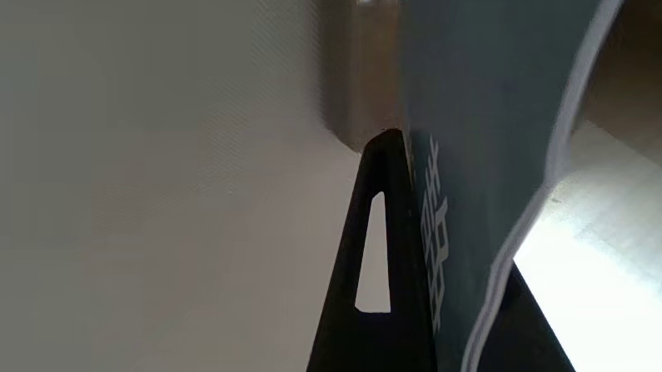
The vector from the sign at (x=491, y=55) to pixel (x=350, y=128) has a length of 5 inches.
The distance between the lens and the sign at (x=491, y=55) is 3 inches.
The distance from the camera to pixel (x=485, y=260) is 3 inches.
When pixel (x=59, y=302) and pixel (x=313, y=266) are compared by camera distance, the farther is pixel (x=313, y=266).
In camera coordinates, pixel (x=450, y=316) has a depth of 3 inches.
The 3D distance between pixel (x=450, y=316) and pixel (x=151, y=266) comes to 6 inches.
